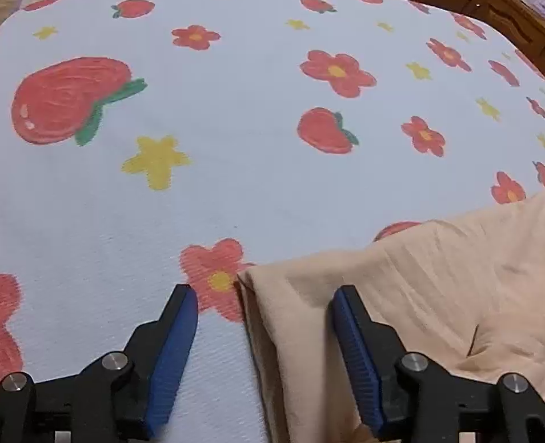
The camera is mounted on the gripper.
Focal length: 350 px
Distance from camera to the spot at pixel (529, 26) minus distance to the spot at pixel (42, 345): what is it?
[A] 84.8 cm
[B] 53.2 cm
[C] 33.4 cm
[A] 84.8 cm
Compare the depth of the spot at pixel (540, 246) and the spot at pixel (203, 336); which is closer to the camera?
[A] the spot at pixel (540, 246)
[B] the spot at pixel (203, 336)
[B] the spot at pixel (203, 336)
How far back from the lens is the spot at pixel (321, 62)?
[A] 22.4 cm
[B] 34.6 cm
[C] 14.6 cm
[A] 22.4 cm
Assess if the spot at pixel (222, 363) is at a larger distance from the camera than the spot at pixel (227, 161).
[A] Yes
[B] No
[B] No
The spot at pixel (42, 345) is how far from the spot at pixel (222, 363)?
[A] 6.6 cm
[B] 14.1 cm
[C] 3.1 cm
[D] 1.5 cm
[A] 6.6 cm
